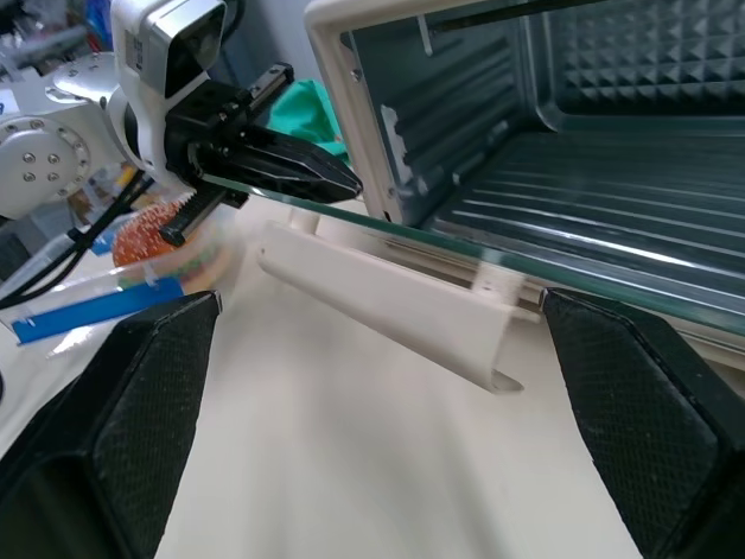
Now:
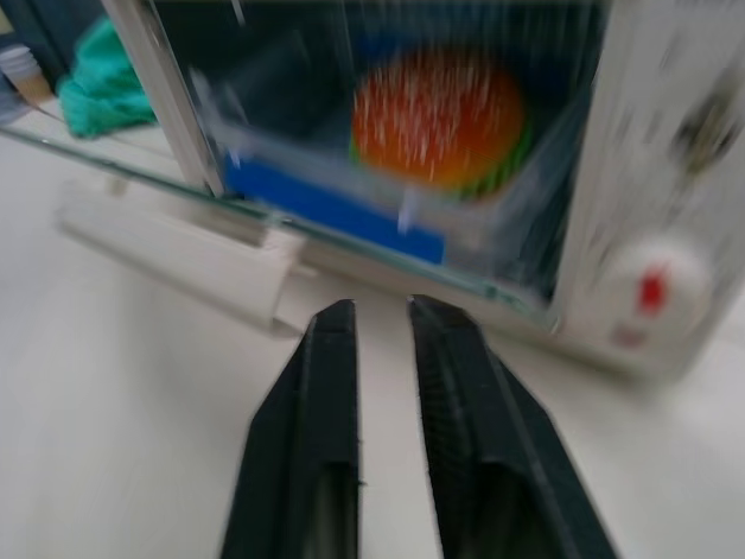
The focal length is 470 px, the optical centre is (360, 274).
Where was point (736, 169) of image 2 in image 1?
out of view
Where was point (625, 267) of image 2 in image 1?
out of view
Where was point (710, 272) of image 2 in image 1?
out of view
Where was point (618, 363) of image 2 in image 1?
out of view
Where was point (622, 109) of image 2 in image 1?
out of view
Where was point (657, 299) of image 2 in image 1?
out of view
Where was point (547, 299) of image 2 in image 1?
out of view
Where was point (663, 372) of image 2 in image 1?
out of view
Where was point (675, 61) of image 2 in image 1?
out of view
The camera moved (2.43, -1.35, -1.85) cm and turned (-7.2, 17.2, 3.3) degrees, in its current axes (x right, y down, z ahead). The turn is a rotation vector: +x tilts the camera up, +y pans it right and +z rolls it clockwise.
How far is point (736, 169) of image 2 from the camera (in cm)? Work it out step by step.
Same point in image 1: out of view, so can't triangulate
Depth by eye ≈ 14.1 cm
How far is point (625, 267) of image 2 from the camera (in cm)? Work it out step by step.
Same point in image 1: out of view, so can't triangulate
Depth by eye ≈ 17.7 cm
